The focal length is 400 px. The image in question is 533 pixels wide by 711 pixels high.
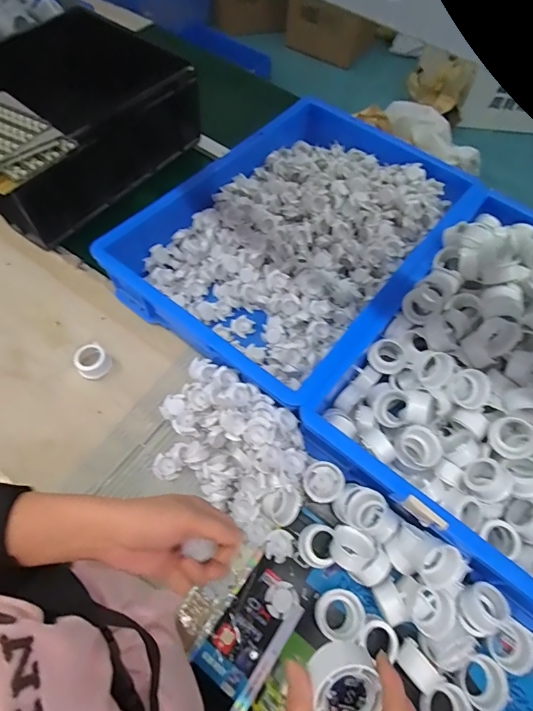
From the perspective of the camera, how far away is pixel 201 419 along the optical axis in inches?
22.75

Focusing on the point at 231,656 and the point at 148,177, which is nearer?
the point at 231,656

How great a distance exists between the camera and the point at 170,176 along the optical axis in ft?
3.027

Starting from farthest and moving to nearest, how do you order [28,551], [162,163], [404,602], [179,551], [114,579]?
[162,163] > [404,602] > [114,579] > [179,551] > [28,551]

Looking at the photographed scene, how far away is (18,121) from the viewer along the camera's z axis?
0.625m

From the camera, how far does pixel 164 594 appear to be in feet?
1.486

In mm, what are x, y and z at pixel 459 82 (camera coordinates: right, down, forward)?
(970, -1376, 2009)

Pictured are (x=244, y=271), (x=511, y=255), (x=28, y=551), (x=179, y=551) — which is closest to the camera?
(x=28, y=551)

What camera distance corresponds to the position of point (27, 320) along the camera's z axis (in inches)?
27.96

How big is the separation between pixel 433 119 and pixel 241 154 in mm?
961

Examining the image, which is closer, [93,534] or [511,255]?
[93,534]

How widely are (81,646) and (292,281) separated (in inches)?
22.53

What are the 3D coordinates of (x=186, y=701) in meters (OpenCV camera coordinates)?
(-0.073, 0.318, 0.367)

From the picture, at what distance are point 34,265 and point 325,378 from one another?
23.54 inches

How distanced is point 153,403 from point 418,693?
0.508 m

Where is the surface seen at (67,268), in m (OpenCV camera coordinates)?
(-0.375, -0.164, 0.752)

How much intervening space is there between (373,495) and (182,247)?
522 mm

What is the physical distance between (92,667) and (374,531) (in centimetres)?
35.1

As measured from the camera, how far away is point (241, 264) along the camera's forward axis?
712 millimetres

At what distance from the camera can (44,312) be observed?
2.380 feet

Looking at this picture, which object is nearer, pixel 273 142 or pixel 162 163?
pixel 273 142

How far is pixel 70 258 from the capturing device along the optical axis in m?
0.757

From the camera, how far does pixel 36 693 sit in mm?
199
